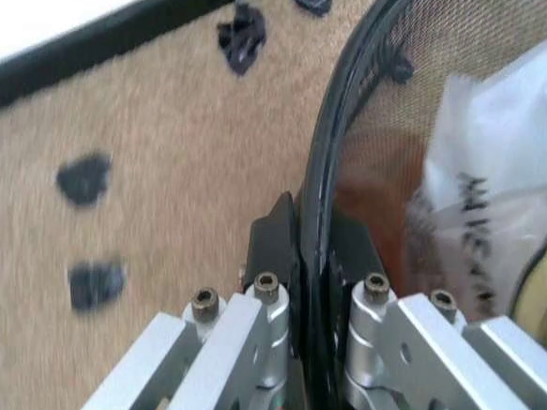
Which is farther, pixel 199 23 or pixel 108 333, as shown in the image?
pixel 199 23

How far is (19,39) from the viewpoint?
0.313m

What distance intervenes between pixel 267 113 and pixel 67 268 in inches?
10.91

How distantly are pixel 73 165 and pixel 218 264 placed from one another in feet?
0.636

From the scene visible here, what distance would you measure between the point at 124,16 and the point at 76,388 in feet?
1.034

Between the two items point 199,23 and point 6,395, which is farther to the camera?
point 199,23

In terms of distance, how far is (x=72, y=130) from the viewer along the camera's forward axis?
372 millimetres

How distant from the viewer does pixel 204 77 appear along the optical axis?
1.325ft

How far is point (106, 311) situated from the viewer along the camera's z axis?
34.2 centimetres

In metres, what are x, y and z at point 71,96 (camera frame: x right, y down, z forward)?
(-0.248, -0.100, 0.376)

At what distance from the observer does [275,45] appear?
42.3 cm

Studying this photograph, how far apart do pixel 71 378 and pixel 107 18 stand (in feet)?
0.984

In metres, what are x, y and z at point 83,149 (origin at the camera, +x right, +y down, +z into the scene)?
(-0.229, -0.050, 0.370)

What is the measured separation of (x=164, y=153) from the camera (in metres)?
0.381

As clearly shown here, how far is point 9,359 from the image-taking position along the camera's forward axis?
0.322 meters

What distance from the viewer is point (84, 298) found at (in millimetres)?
342

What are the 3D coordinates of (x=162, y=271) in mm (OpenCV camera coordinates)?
(-130, 59, 358)

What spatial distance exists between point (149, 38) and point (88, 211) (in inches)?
7.05

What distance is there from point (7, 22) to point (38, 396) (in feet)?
0.931

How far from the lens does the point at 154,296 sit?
351 mm
